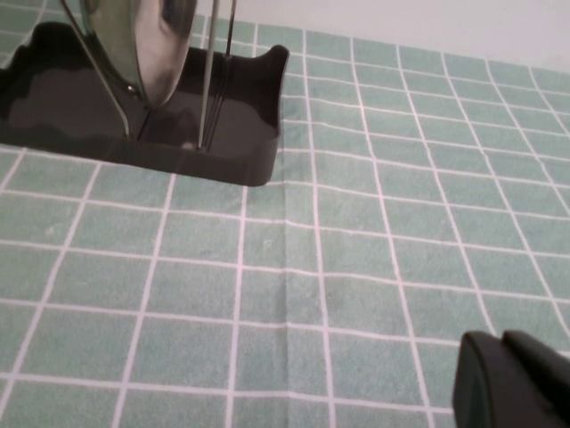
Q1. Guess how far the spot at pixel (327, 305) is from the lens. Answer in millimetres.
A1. About 290mm from the camera.

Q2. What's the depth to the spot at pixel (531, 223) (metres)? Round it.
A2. Its depth is about 0.37m.

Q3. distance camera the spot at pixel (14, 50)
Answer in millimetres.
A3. 420mm, roughly.

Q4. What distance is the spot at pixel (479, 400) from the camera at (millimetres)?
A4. Close to 99mm.

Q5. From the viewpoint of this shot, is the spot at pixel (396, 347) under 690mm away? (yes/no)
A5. yes

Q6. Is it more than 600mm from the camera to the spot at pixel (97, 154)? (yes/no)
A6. no

